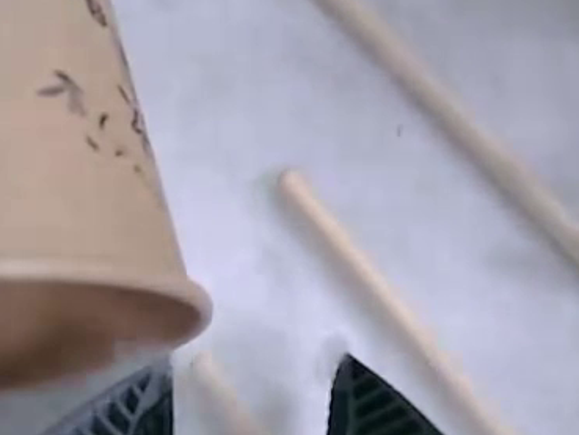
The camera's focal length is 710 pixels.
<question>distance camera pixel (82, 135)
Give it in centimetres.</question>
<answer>I'd say 8.7 centimetres.</answer>
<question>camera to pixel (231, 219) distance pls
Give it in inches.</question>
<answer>It's about 5.8 inches away.</answer>
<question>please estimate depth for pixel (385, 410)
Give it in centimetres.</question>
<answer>About 11.2 centimetres.</answer>
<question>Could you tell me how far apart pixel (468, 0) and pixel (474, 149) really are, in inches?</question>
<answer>Around 1.3 inches.</answer>
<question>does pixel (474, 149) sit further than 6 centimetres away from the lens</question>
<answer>Yes</answer>
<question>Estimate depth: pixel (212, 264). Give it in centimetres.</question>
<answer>Depth: 14.6 centimetres.</answer>
